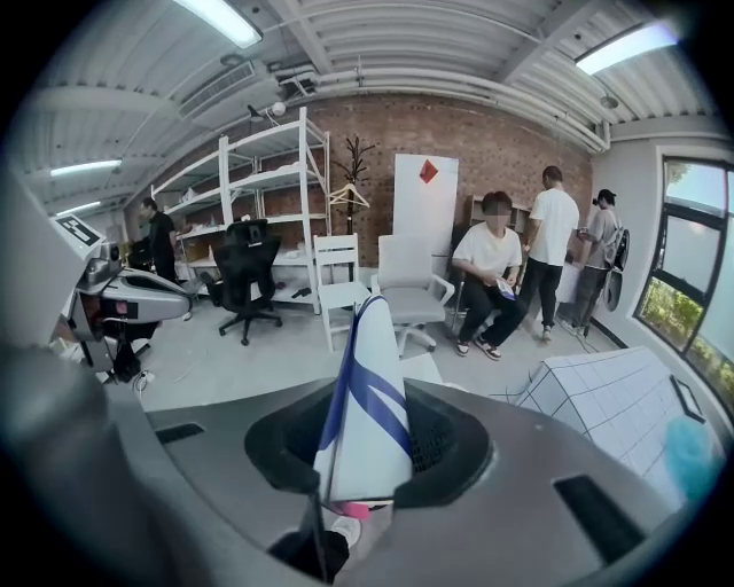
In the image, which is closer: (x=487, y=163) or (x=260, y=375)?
(x=260, y=375)

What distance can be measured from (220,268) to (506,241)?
2069 millimetres

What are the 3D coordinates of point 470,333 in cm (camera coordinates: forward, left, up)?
(118.3, -78.1, -29.4)

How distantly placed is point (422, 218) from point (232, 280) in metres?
1.581

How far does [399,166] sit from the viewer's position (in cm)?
119.8

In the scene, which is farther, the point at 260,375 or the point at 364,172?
the point at 364,172

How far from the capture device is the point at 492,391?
36.78 inches

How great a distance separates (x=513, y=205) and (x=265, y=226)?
253.4 cm

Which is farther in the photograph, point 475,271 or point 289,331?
point 289,331

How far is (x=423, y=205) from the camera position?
4.291 feet

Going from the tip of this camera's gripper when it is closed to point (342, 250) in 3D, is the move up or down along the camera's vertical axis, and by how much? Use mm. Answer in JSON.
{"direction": "up", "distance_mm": 425}

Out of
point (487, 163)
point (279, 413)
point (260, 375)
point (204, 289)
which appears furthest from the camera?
point (204, 289)

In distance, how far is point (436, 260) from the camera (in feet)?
4.870

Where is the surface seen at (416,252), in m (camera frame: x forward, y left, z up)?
(1.385, -0.410, 0.341)

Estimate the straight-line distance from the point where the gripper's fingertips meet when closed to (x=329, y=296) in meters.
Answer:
1.220

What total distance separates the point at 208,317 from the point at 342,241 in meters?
1.929

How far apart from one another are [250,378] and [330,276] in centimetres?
151.4

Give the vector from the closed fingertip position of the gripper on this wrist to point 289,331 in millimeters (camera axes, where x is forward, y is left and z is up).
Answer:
(1457, 733, -309)

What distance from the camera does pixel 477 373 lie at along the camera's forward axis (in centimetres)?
109.2

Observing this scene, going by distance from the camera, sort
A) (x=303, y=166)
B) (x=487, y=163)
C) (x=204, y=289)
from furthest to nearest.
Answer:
(x=204, y=289) → (x=487, y=163) → (x=303, y=166)

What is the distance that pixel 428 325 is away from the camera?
5.464 feet

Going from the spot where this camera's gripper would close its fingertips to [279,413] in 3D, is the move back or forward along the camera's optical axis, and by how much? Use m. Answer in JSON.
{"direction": "back", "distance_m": 0.043}

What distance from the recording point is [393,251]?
1386 mm

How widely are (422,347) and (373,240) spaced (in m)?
1.374

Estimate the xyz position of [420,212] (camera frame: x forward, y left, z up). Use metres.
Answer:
(1.335, -0.441, 0.677)

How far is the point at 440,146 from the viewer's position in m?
1.499

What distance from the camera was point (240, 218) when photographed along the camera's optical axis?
68.61 inches
